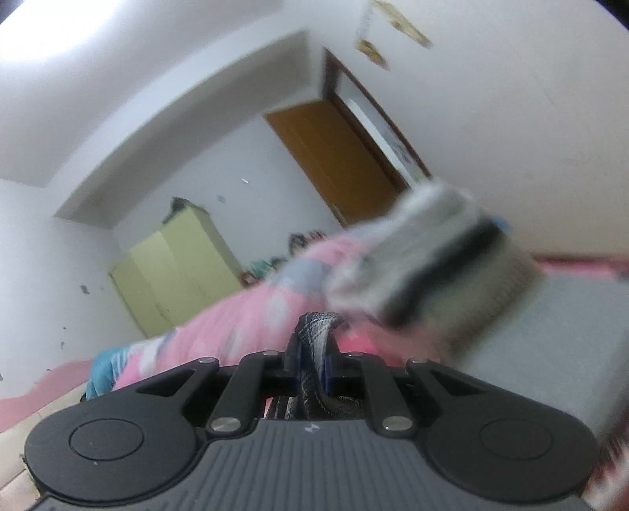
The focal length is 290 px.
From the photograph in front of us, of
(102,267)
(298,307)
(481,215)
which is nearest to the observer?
(481,215)

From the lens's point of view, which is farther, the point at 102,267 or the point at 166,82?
the point at 102,267

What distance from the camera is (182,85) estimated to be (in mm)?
1885

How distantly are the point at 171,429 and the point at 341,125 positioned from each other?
292.6cm

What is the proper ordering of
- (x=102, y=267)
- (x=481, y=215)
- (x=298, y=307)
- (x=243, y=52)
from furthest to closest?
(x=102, y=267) > (x=243, y=52) > (x=298, y=307) > (x=481, y=215)

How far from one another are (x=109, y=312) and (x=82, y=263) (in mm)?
519

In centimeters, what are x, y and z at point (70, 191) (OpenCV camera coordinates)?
(-213.9, -69.1, 187.1)

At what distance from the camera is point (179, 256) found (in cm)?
229.9

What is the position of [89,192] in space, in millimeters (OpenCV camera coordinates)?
(-2117, -730, 2126)

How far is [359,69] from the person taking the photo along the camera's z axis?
1.692 m

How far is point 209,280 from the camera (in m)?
2.317

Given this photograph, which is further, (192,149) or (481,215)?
(192,149)

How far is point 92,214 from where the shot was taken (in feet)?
8.131

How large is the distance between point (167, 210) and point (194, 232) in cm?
64.4

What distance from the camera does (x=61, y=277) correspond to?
1662 mm

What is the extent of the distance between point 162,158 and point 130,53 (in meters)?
1.282

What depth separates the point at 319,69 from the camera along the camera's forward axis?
221.9 centimetres

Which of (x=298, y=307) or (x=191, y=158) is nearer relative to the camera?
(x=298, y=307)

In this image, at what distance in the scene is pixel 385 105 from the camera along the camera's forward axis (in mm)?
1769

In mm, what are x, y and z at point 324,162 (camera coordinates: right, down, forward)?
(104, -929, 2441)

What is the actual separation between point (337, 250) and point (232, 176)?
2085 mm

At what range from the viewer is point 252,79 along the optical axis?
245.2cm

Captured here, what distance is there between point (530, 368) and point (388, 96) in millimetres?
1919
